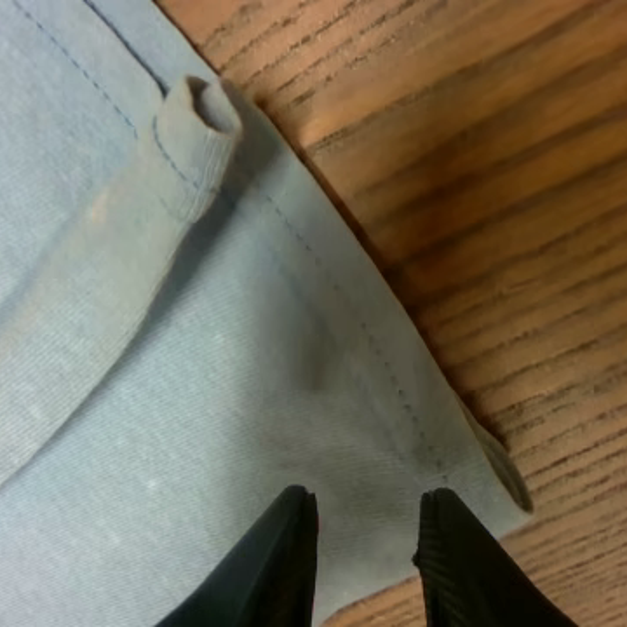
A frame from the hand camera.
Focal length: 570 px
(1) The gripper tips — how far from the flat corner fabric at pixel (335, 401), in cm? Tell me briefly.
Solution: Right now, the flat corner fabric at pixel (335, 401) is 3.2cm from the gripper tips.
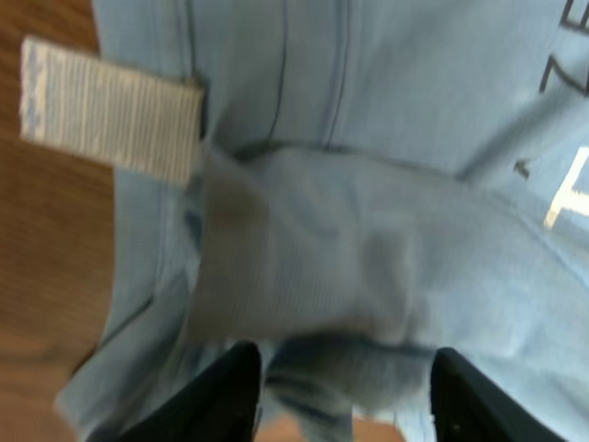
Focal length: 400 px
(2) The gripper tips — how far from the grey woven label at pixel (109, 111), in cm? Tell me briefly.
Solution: Right now, the grey woven label at pixel (109, 111) is 9.2cm from the gripper tips.
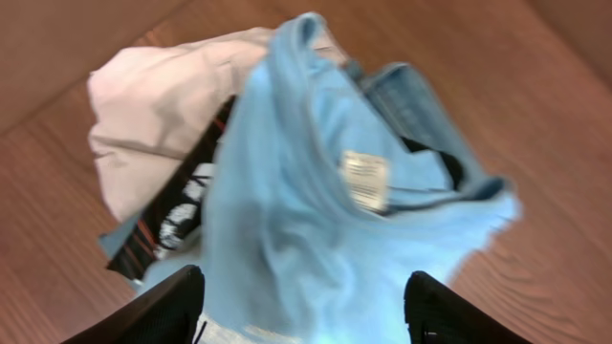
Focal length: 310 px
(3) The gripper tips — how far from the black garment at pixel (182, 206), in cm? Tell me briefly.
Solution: Right now, the black garment at pixel (182, 206) is 16.3cm from the gripper tips.
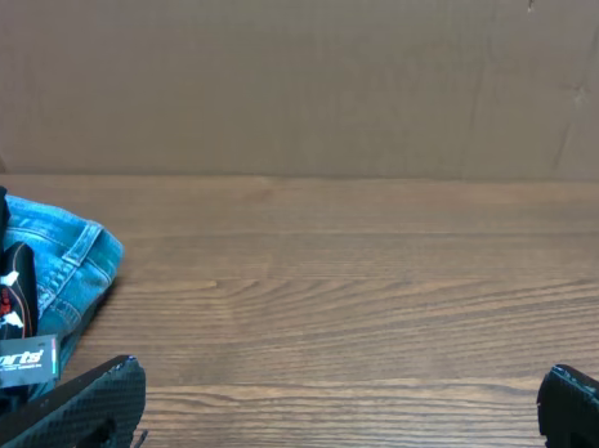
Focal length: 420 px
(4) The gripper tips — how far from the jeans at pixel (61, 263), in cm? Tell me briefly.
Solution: Right now, the jeans at pixel (61, 263) is 30.0cm from the gripper tips.
